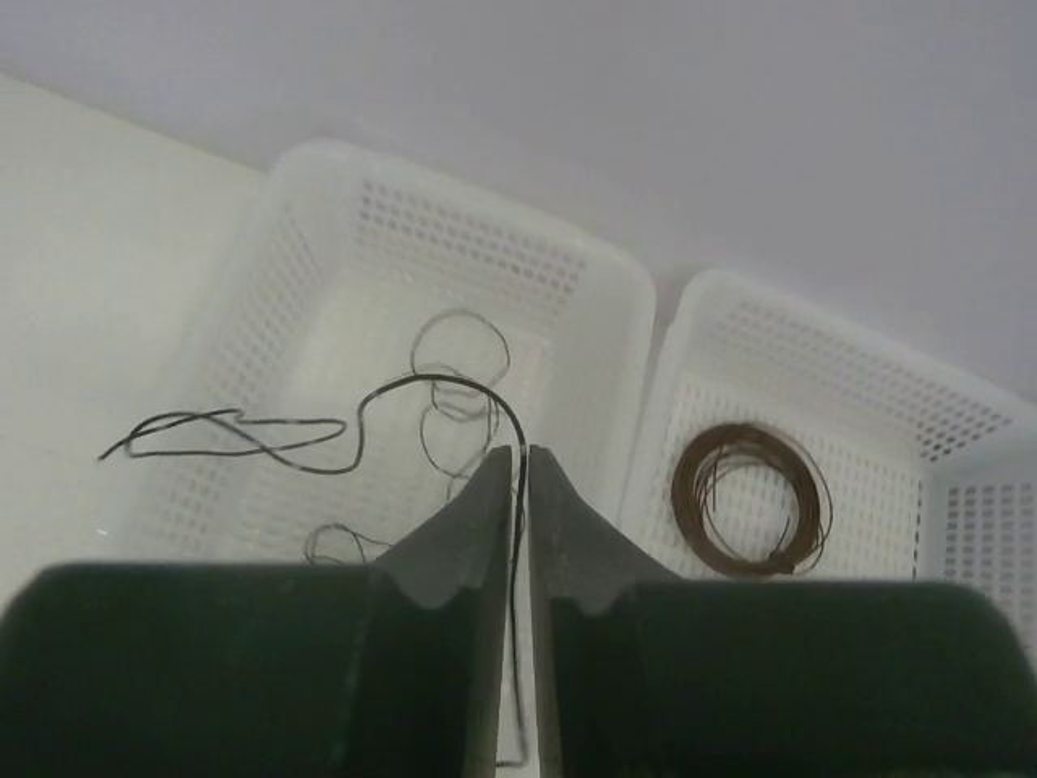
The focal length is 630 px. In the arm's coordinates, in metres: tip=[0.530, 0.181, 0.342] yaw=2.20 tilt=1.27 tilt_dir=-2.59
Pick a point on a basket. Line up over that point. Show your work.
Basket: at (292, 211)
Where the gripper would land: (410, 587)
Error right in the picture ≈ -0.096 m
Error up in the picture ≈ 0.220 m
Picture right, in the arm's axes = (cos(yaw), sin(yaw)) = (cos(2.20), sin(2.20)) = (-0.589, 0.808)
Picture up, in the arm's axes = (-sin(yaw), cos(yaw)) = (-0.808, -0.589)
Move = error right × picture right + error up × picture up = -0.096 × (-0.589, 0.808) + 0.220 × (-0.808, -0.589) = (-0.121, -0.207) m
Target = tip + move = (0.530, 0.181) + (-0.121, -0.207) = (0.409, -0.026) m
Distance to move = √((-0.121)² + (-0.207)²) = 0.240 m
Already lined up (within 0.02 m)? 0.240 ≥ 0.02, so no
